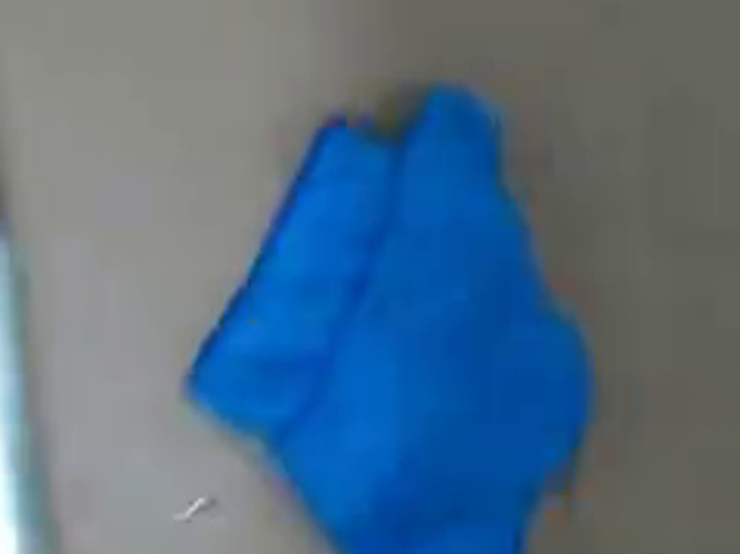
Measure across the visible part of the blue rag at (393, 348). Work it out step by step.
Real span ≈ 14.8 cm
Opposite edges: (250, 271), (575, 446)
Apparent span = √((575 - 250)² + (446 - 271)²) = 369 px
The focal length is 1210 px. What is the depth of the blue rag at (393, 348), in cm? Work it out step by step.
Depth = focal length × real span / apparent span = 1210 × 14.8 / 369 = 48.5 cm
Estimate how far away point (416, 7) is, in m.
0.459
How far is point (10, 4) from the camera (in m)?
0.456
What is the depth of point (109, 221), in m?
0.472
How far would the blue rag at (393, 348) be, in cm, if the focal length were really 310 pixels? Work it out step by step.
Depth = focal length × real span / apparent span = 310 × 14.8 / 369 = 12.4 cm
